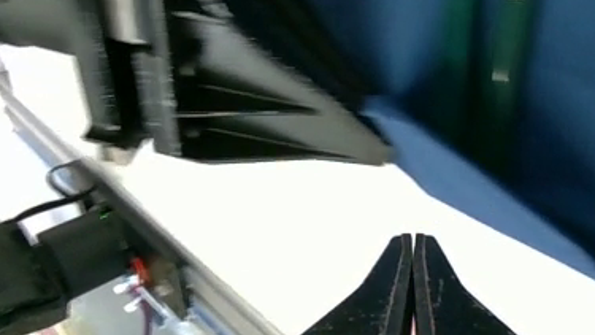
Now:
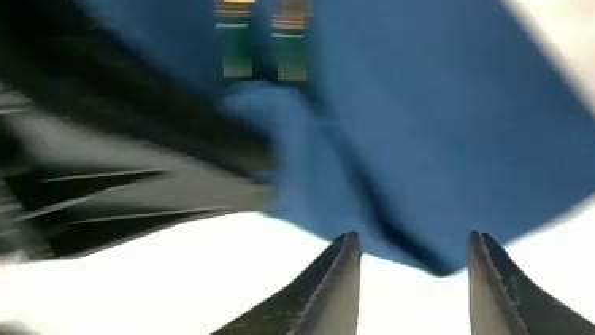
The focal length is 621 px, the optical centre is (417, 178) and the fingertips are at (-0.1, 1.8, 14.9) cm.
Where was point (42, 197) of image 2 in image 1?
[198, 101]
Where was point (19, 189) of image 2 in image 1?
[180, 89]
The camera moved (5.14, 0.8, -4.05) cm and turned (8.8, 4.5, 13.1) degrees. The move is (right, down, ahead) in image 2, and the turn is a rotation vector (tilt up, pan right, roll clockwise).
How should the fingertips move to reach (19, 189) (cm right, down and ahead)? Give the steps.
Match in image 1: (180, 89)
Lens distortion: small
Corrected for the turn = (180, 89) rotated by (-8.8, -4.5, -13.1) degrees = (120, 246)
Shift in x = 120 − 19 = 101 px
Pixels from centre = 120 − 417 = -297 px
Depth = (focal length × move right − pixels from centre × move ahead) ÷ shift = (621 × 5.14 − (-297) × (-4.05)) ÷ 101 = (3191.94 − 1202.85) ÷ 101 = 1989.09 ÷ 101 = 19.7 cm
Right of the camera ≈ -12.8 cm
Down from the camera ≈ 0.4 cm
From the fingertips = (right, down, depth) − fingertips = (-12.8, 0.4, 19.7) − (-0.1, 1.8, 14.9) = (-12.7, -1.4, 4.8) cm
Between the fingers? no
